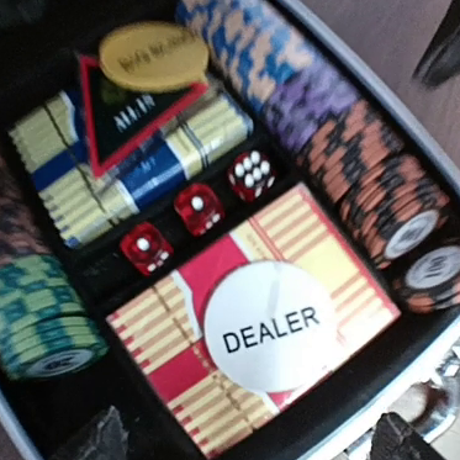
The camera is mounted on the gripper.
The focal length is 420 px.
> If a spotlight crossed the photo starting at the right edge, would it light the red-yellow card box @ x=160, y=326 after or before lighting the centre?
After.
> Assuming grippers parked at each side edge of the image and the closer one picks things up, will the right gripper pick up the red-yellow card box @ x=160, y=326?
No.
